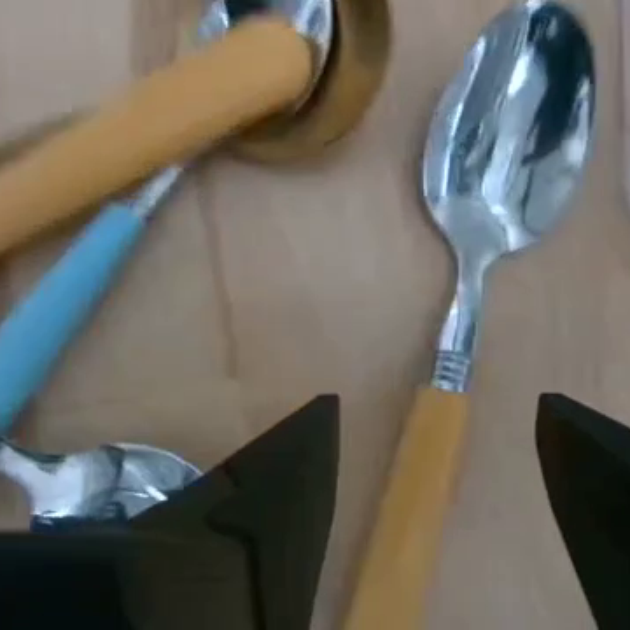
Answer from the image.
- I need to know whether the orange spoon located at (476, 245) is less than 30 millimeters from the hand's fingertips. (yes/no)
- No.
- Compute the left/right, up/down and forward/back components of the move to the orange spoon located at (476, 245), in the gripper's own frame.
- Right 13 millimeters, up 22 millimeters, forward 47 millimeters.
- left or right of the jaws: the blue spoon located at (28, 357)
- Left!
